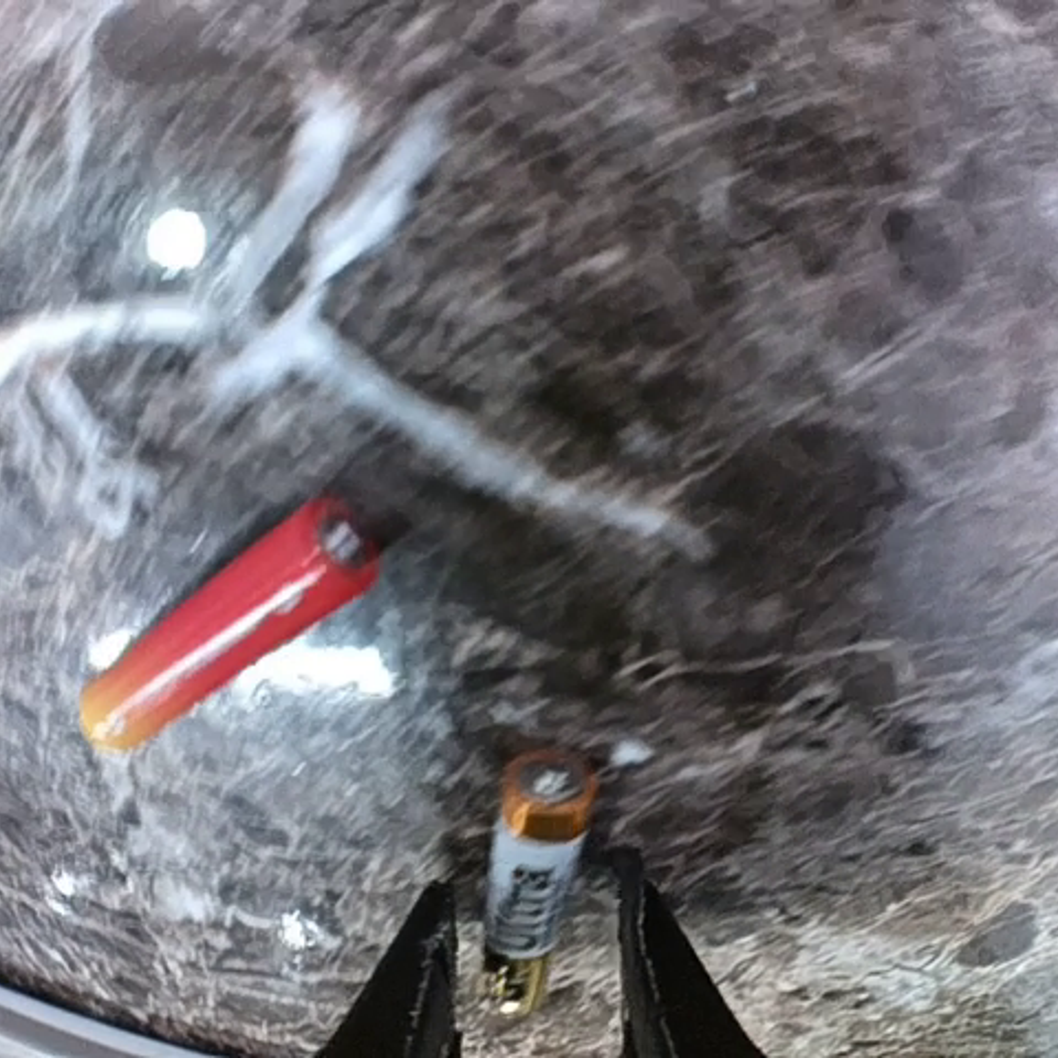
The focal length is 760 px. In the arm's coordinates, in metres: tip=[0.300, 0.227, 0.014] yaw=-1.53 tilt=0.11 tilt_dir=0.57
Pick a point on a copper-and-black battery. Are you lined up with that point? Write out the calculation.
Copper-and-black battery: pixel (547, 783)
Where the gripper would land: (537, 913)
Error right in the image ~ 0.002 m
Error up in the image ~ 0.027 m
Image right, in the arm's axes = (cos(yaw), sin(yaw)) = (cos(-1.53), sin(-1.53)) = (0.041, -0.999)
Image up, in the arm's axes = (-sin(yaw), cos(yaw)) = (0.999, 0.041)
Move = error right * image right + error up * image up = 0.002 * (0.041, -0.999) + 0.027 * (0.999, 0.041) = (0.027, -0.001) m
Target = tip + move = (0.300, 0.227) + (0.027, -0.001) = (0.327, 0.226) m
Length of the move = sqrt(0.027**2 + (-0.001)**2) = 0.027 m
Lined up (within 0.02 m)? 0.027 >= 0.02, so no
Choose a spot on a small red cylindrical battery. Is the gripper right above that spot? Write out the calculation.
Small red cylindrical battery: pixel (314, 563)
Where the gripper would land: (537, 913)
Error right in the image ~ -0.020 m
Error up in the image ~ 0.055 m
Image right, in the arm's axes = (cos(yaw), sin(yaw)) = (cos(-1.53), sin(-1.53)) = (0.041, -0.999)
Image up, in the arm's axes = (-sin(yaw), cos(yaw)) = (0.999, 0.041)
Move = error right * image right + error up * image up = -0.020 * (0.041, -0.999) + 0.055 * (0.999, 0.041) = (0.054, 0.022) m
Target = tip + move = (0.300, 0.227) + (0.054, 0.022) = (0.354, 0.249) m
Length of the move = sqrt(0.054**2 + 0.022**2) = 0.058 m
Lined up (within 0.02 m)? 0.058 >= 0.02, so no
